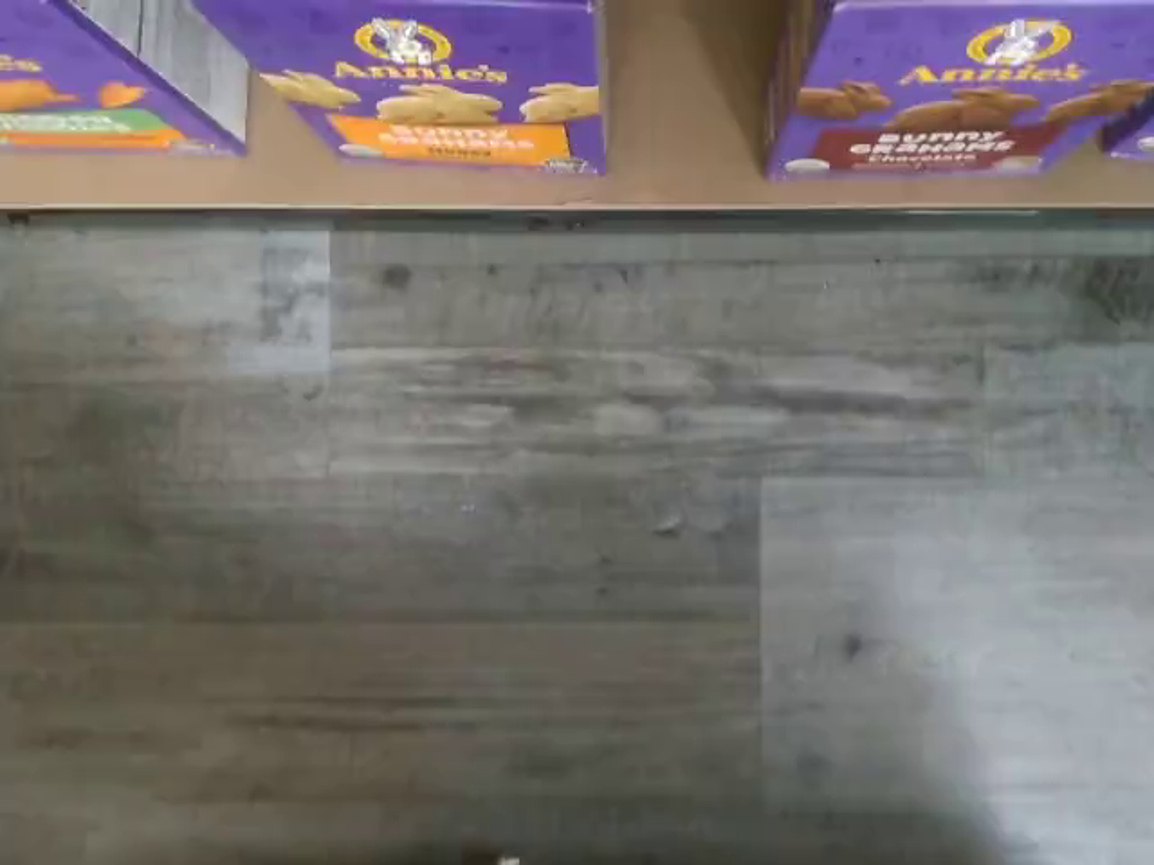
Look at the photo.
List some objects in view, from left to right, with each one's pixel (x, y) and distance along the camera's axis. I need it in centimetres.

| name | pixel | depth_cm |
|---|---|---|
| purple snack box | [67, 83] | 45.1 |
| purple snack box | [464, 81] | 42.6 |
| purple snack box | [891, 87] | 42.3 |

